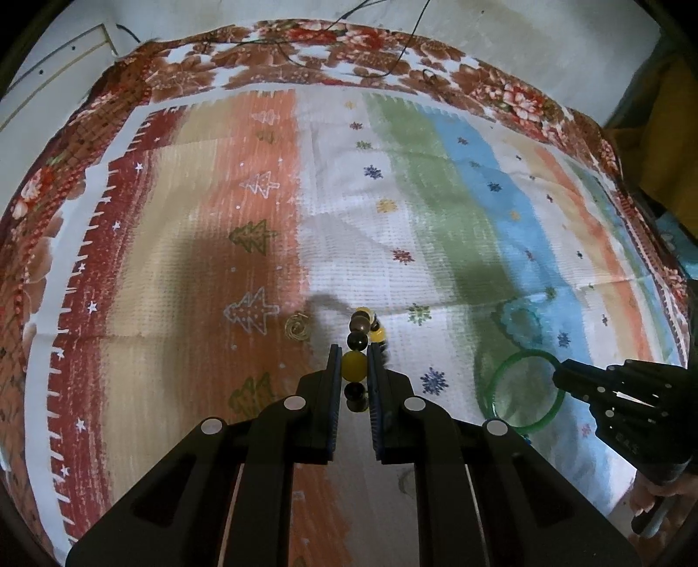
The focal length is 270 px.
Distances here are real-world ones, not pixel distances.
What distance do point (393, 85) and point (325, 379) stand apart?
0.592 meters

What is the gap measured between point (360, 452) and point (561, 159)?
850mm

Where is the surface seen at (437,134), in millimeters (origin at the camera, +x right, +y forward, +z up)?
(139, 376, 256)

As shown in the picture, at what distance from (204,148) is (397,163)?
0.245 m

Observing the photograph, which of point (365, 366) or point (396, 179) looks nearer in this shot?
point (365, 366)

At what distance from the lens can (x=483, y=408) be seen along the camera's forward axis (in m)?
0.193

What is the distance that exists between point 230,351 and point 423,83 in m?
0.689

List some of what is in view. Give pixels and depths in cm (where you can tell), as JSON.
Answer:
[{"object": "small gold spiral ornament", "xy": [298, 327], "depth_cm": 19.6}, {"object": "striped cloth", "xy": [183, 262], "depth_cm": 19.8}, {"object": "beaded bracelet", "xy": [354, 365]}]

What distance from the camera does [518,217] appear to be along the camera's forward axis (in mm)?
321

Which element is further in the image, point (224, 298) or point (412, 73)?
point (412, 73)

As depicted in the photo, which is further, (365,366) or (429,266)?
(429,266)

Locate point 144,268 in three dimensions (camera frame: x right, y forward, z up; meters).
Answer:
(-0.189, 0.188, 0.018)

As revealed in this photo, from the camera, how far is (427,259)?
0.820ft

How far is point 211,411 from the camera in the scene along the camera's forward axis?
15.3 cm

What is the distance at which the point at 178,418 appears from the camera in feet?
0.472

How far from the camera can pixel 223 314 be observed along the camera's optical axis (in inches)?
7.39

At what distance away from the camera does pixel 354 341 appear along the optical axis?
0.122m

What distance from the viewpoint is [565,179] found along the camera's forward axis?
465mm
